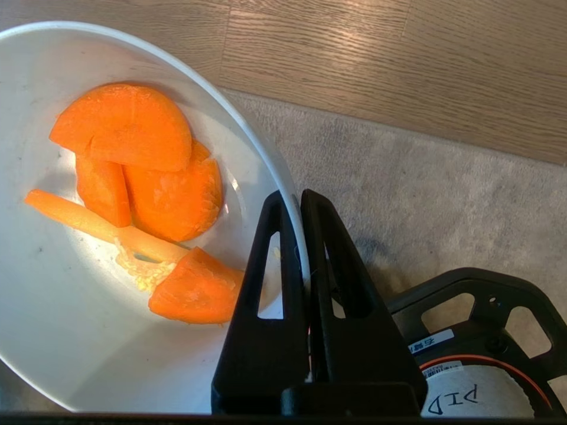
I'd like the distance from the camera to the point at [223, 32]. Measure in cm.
about 70.7 cm

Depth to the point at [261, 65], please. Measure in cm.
about 71.5 cm

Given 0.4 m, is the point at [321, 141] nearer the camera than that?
no

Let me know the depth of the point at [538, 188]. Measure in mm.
about 735 mm

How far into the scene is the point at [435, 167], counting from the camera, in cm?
about 73.7 cm

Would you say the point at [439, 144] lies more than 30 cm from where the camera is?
yes

